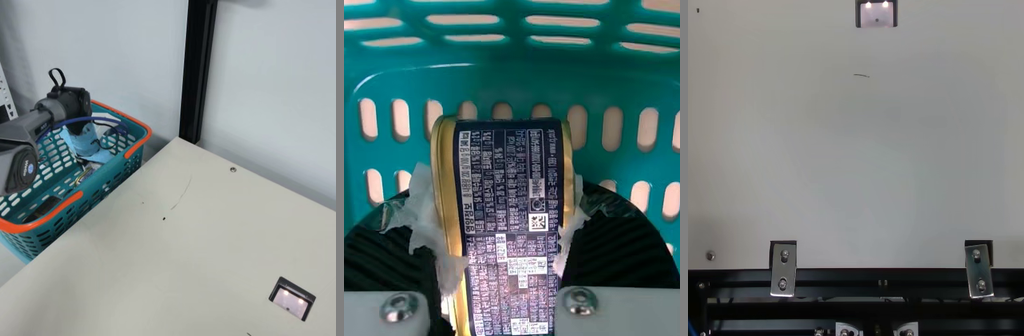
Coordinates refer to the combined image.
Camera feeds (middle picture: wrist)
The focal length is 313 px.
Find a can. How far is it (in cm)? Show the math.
Pixel: (507, 231)
Edges: (499, 120), (514, 335)
Size in pixels = sqrt((514 - 499)**2 + (335 - 120)**2) = 216 px
Physical size ~ 8.2 cm
Depth = focal length * physical size / size in pixels = 313 * 8.2 / 216 = 11.9 cm
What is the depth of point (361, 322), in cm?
6.4
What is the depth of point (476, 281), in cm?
11.4
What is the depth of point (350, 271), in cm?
8.3
